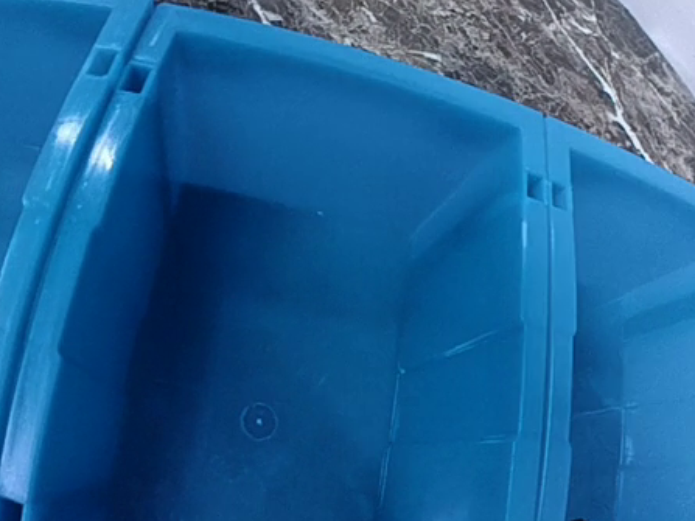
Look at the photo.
**Question:** Range to pixel (10, 103)?
(A) 964 millimeters
(B) 348 millimeters
(C) 579 millimeters
(D) 209 millimeters
**Answer:** D

**Question:** From the camera, how far is pixel (342, 16)?
(A) 336 millimeters
(B) 636 millimeters
**Answer:** A

**Question:** Depth check: which is nearer the camera, pixel (579, 274) or pixel (495, 380)?
(A) pixel (495, 380)
(B) pixel (579, 274)
**Answer:** A

**Question:** Tell me the distance from the viewpoint to pixel (515, 498).
(A) 258 millimeters
(B) 76 millimeters
(C) 475 millimeters
(D) 140 millimeters
**Answer:** D

**Question:** Could you estimate how much farther pixel (635, 384) is from the camera than pixel (367, 501)?
(A) 96 millimeters
(B) 50 millimeters
(C) 183 millimeters
(D) 26 millimeters
**Answer:** B

**Question:** For the log: distance between pixel (342, 16) and pixel (635, 384)?
(A) 302 millimeters
(B) 147 millimeters
(C) 619 millimeters
**Answer:** A

**Question:** If I drew a straight line from pixel (10, 103) to pixel (367, 501), how long would it be?
(A) 153 millimeters
(B) 254 millimeters
(C) 420 millimeters
**Answer:** B

